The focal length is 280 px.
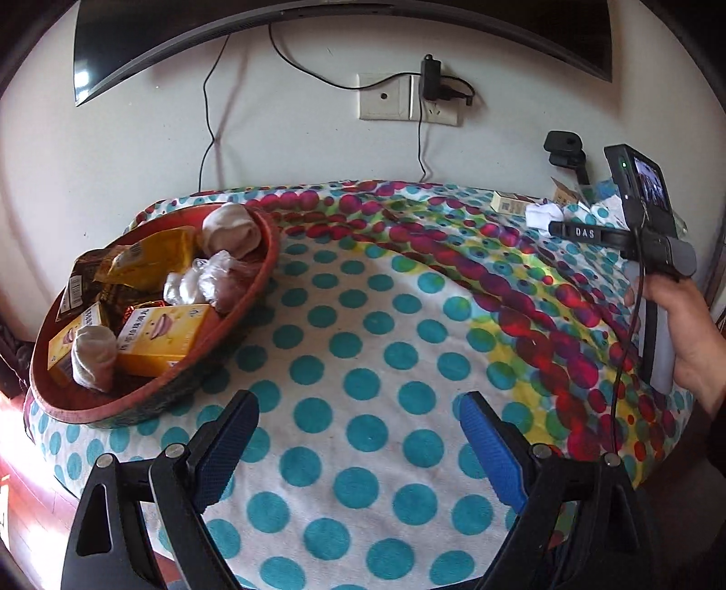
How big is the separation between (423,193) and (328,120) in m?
0.202

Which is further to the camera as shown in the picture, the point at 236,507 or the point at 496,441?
the point at 236,507

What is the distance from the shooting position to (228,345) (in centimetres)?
17.8

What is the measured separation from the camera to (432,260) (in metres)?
0.280

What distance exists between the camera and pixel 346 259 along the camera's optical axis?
0.924 feet

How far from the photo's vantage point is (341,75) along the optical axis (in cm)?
32.5

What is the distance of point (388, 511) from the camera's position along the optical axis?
12.0 centimetres

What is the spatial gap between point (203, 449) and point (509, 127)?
1.939ft

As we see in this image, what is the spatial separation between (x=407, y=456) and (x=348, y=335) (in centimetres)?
10.0

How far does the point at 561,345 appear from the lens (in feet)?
0.632

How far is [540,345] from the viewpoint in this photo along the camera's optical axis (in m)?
0.194

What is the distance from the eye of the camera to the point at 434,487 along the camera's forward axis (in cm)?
12.8

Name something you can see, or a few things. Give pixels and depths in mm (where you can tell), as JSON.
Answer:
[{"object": "red basket", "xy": [267, 254]}, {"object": "socket plate", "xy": [393, 105], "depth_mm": 360}]

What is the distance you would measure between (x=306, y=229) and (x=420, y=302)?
0.178 metres

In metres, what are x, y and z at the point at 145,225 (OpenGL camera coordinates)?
(-0.315, 0.130, -0.311)

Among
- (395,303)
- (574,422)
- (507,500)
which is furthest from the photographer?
(395,303)

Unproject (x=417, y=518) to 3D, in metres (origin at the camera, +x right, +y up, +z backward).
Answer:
(0.031, -0.109, -0.116)

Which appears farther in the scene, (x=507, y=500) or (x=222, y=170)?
(x=222, y=170)
